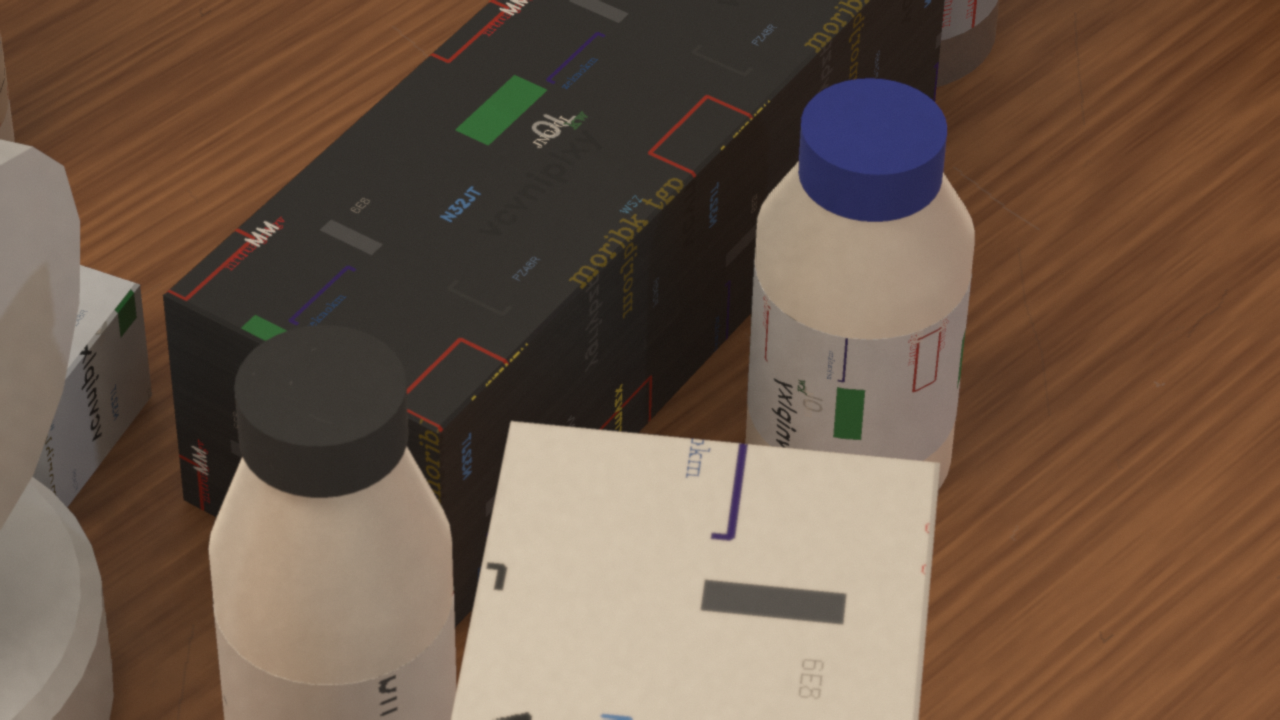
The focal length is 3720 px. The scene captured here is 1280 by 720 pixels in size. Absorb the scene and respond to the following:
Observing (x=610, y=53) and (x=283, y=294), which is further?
(x=610, y=53)

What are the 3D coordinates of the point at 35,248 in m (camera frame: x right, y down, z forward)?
(-0.112, -0.021, 0.688)

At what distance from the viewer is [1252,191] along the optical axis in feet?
2.932

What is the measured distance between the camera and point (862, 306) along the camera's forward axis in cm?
76.8

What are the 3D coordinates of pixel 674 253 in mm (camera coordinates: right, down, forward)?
(7, -23, 807)

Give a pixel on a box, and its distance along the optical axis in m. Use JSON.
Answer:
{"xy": [534, 225], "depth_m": 0.787}

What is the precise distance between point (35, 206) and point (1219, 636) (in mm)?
273

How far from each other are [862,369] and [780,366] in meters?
0.020

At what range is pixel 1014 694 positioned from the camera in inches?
30.71

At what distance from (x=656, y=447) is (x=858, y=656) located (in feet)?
0.164

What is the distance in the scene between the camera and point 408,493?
0.664 metres

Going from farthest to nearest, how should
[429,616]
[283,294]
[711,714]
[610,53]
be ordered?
1. [610,53]
2. [283,294]
3. [429,616]
4. [711,714]

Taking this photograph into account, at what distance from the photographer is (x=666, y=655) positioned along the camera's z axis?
1.740 ft

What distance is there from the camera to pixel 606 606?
21.13 inches

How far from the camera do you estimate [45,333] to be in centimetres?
70.3

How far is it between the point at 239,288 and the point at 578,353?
73mm

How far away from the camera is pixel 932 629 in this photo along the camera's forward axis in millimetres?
793

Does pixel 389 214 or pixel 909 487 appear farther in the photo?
pixel 389 214
